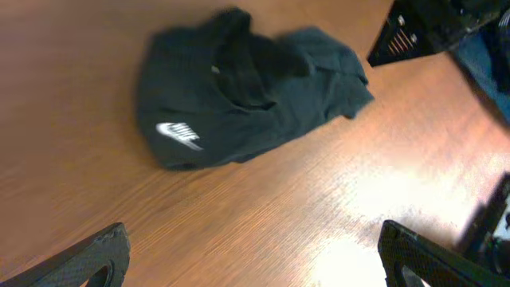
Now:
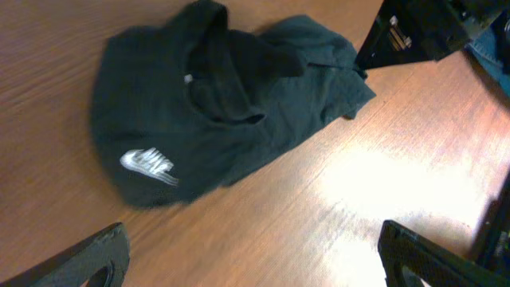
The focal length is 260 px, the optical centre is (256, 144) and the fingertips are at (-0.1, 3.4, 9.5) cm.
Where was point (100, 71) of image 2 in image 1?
[146, 60]
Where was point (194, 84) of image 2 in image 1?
[219, 73]
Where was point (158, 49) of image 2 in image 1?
[193, 45]
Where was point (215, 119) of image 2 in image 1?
[235, 102]
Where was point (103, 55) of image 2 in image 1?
[150, 47]
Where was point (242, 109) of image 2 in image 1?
[258, 96]
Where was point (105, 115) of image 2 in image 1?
[147, 93]
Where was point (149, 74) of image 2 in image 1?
[184, 63]
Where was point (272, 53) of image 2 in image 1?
[285, 54]
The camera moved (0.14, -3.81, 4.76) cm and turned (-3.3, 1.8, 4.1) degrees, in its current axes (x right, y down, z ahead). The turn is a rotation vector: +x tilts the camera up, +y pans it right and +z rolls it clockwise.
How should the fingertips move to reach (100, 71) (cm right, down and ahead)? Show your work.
Match in image 1: (146, 60)
Lens distortion: small
Without the rotation = (146, 60) rotated by (3.3, -1.8, -4.1) degrees = (127, 51)
Parallax in x = 127 - 100 = 27 px
Pixels from centre = 127 - 256 = -129 px
Depth = (focal length * move right - pixels from centre * move ahead) / parallax = (260 * 0.14 - (-129) * 4.76) / 27 = (36.4 - (-614.04)) / 27 = 650.44 / 27 = 24.1 cm
Right of the camera: about -14.7 cm
Down from the camera: about -6.8 cm
Offset = (right, down, depth) - fingertips = (-14.7, -6.8, 24.1) - (-0.1, 3.4, 9.5) = (-14.6, -10.2, 14.6) cm
Between the fingers? no
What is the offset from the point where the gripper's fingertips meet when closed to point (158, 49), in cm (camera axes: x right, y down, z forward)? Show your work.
Match in image 1: (193, 45)
Lens distortion: small
Without the rotation = (193, 45) rotated by (3.3, -1.8, -4.1) degrees = (175, 32)
Parallax in x = 175 - 158 = 17 px
Pixels from centre = 175 - 256 = -81 px
Depth = (focal length * move right - pixels from centre * move ahead) / parallax = (260 * 0.14 - (-81) * 4.76) / 17 = (36.4 - (-385.56)) / 17 = 421.96 / 17 = 24.8 cm
Right of the camera = (x - centre x) * depth / focal length = (158 - 256) * 24.8 / 260 = -9.3 cm
Down from the camera = (y - centre y) * depth / focal length = (49 - 144) * 24.8 / 260 = -9.1 cm
Offset = (right, down, depth) - fingertips = (-9.3, -9.1, 24.8) - (-0.1, 3.4, 9.5) = (-9.2, -12.5, 15.3) cm
Between the fingers? no
